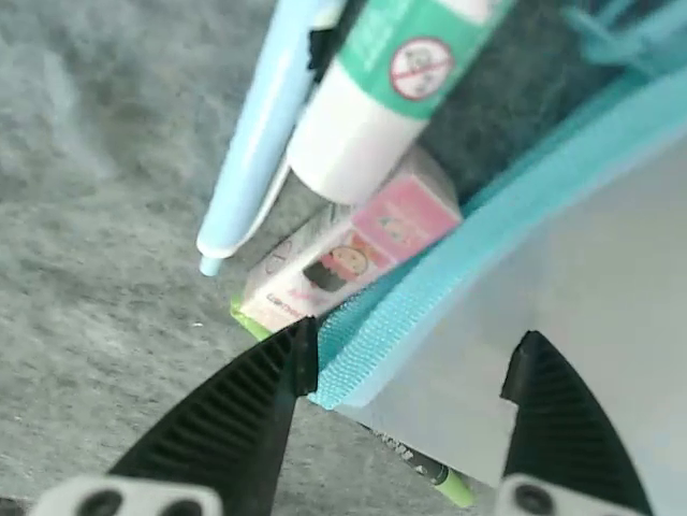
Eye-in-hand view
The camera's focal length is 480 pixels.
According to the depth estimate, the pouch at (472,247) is 10 centimeters from the camera.
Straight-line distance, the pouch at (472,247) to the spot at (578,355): 6 centimeters.
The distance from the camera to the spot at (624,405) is 15 centimeters.
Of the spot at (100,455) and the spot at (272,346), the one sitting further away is the spot at (100,455).
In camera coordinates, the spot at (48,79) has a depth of 10 centimeters.
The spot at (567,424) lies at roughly 9 centimeters from the camera.
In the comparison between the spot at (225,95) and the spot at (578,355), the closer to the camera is the spot at (225,95).
